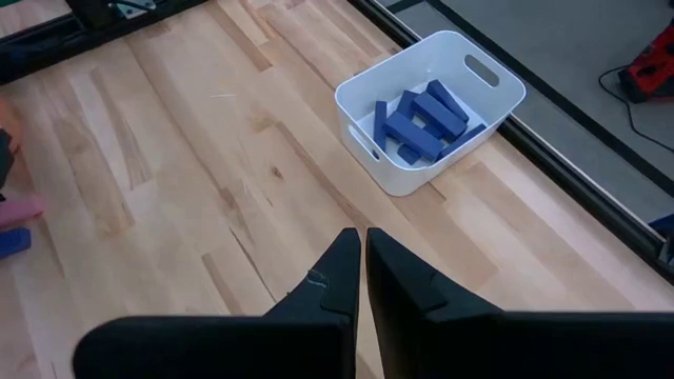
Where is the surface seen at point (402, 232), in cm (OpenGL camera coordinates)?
(7.9, -5.2, -39.7)

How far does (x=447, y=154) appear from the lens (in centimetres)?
41.5

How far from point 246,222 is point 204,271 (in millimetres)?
70

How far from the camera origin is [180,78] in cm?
50.8

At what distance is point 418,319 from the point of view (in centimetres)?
6.1

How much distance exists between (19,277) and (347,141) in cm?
40.0

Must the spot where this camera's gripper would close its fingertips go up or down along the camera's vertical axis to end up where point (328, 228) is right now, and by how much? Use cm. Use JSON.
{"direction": "down", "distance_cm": 3.0}

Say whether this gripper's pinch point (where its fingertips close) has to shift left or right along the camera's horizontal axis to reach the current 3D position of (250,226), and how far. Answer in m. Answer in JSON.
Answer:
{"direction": "left", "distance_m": 0.110}

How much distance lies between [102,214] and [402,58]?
41.2 cm

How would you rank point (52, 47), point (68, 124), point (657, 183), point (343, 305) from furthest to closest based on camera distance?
point (657, 183), point (52, 47), point (68, 124), point (343, 305)

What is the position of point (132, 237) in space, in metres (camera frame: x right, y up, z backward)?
(-0.235, -0.058, -0.395)

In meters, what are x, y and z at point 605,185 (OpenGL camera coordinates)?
(1.100, 0.005, -1.380)

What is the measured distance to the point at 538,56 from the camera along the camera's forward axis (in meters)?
1.71

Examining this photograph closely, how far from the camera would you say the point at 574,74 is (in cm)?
165.4

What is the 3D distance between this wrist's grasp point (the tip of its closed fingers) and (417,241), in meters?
0.30

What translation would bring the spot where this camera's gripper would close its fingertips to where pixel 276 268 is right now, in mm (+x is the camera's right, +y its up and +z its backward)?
(-75, -72, -269)

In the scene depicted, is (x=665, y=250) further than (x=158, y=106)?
No

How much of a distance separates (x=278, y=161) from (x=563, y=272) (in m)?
0.35

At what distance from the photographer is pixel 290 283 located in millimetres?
370

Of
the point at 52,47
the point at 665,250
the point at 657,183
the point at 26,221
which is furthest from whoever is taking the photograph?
the point at 657,183

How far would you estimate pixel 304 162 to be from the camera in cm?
44.1

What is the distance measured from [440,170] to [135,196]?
14.70 inches

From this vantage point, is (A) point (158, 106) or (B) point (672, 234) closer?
(B) point (672, 234)

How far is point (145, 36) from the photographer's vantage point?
0.55m

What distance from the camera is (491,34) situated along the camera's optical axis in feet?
5.86

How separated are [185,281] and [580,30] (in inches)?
88.90

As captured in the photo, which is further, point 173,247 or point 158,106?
point 158,106
